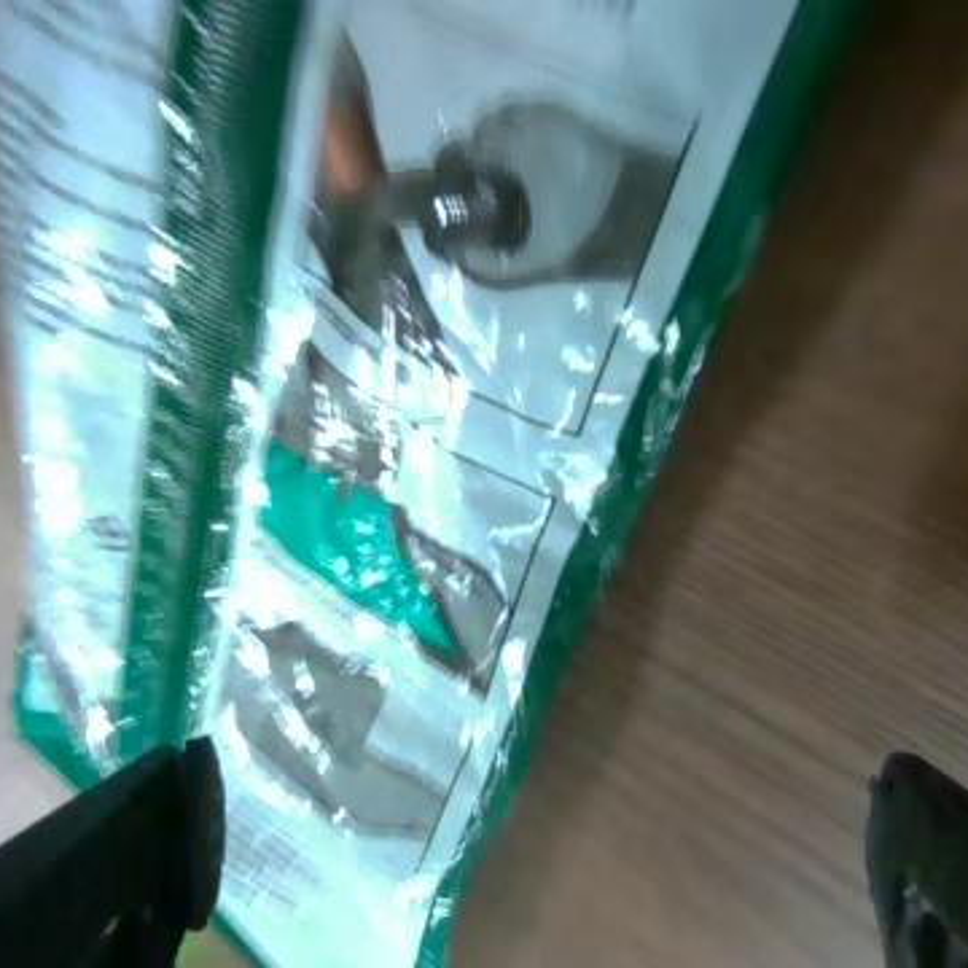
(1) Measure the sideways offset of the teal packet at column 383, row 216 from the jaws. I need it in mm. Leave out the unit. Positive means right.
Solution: -18
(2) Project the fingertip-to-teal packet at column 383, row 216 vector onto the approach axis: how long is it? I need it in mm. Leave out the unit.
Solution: 45
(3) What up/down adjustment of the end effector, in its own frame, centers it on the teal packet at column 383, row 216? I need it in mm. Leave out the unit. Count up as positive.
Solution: 55
